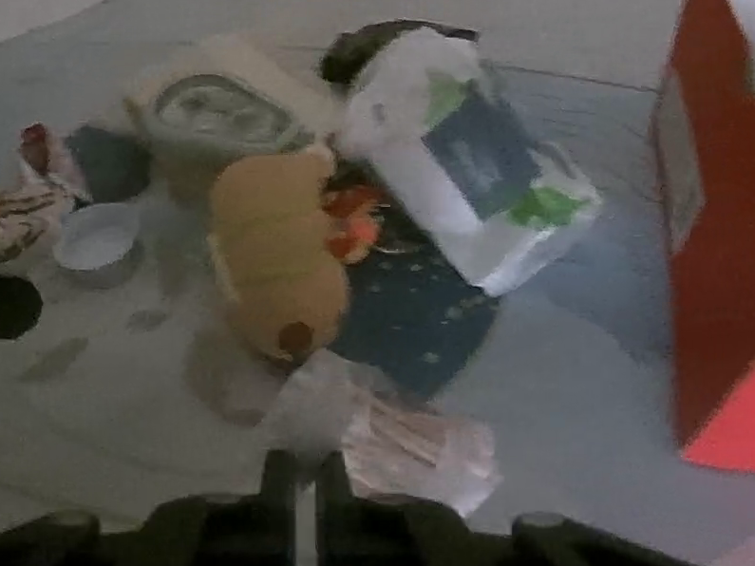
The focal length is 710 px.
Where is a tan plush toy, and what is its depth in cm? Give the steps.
Position in the image: (282, 280)
Edge pixels: (215, 266), (331, 252)
Size in pixels = √((331 - 215)² + (266 - 252)²) = 117 px
Actual size ≈ 4.2 cm
Depth = focal length × actual size / size in pixels = 710 × 4.2 / 117 = 25.5 cm
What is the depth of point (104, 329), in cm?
29.1
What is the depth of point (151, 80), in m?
0.360
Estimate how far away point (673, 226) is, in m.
0.290
